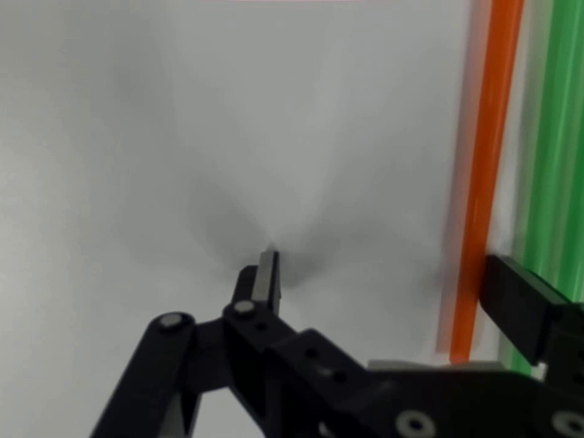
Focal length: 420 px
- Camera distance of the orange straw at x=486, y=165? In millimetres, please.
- Roughly 136 mm.
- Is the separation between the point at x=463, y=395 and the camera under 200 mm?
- Yes.
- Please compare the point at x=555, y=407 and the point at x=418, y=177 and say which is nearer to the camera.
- The point at x=555, y=407.
